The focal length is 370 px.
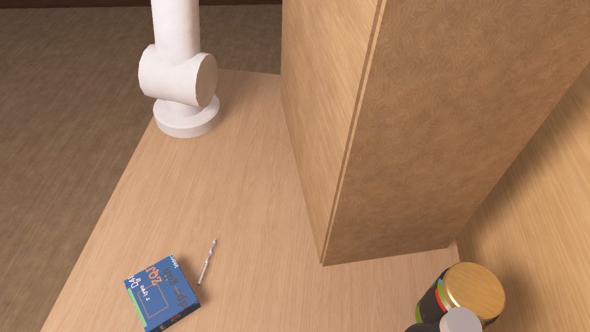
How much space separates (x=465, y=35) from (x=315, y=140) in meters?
0.266

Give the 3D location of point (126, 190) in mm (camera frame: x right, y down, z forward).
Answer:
(-304, 43, 670)

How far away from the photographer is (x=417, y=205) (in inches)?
19.53

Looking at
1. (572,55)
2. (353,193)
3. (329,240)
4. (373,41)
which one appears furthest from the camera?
(329,240)

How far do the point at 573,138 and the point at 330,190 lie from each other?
32.1cm

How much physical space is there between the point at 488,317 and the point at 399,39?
34.0cm

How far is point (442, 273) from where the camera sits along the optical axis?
0.483m

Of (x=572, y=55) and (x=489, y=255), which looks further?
(x=489, y=255)

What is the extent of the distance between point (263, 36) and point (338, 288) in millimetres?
2455

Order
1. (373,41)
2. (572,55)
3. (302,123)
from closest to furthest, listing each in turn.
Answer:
(373,41) → (572,55) → (302,123)

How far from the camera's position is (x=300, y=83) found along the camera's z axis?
0.595 meters

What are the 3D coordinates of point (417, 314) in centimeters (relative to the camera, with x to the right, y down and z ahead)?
(17.6, 21.3, 53.4)

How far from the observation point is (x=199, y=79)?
2.220ft

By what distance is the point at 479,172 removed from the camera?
0.460 meters

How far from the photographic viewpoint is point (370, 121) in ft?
1.163

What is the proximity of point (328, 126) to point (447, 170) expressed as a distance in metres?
0.151

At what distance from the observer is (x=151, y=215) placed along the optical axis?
2.093 ft

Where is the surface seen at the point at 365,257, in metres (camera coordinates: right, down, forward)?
(0.112, 0.147, 0.596)

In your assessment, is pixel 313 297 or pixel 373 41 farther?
pixel 313 297

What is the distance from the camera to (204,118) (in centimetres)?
74.8

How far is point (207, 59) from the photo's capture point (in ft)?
2.260

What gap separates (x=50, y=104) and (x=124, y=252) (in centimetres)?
200.4

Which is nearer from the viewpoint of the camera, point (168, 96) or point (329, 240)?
point (329, 240)
